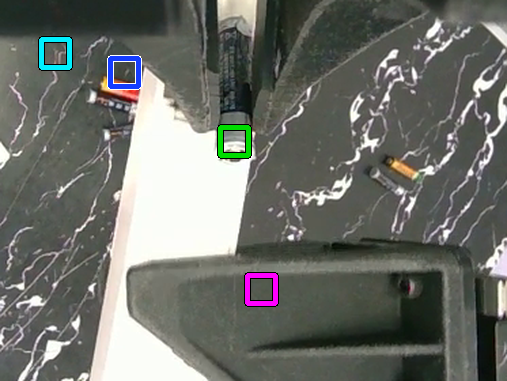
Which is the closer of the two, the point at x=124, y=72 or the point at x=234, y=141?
the point at x=234, y=141
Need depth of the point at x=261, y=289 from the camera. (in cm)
15.0 centimetres
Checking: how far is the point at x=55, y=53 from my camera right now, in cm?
42.1 centimetres
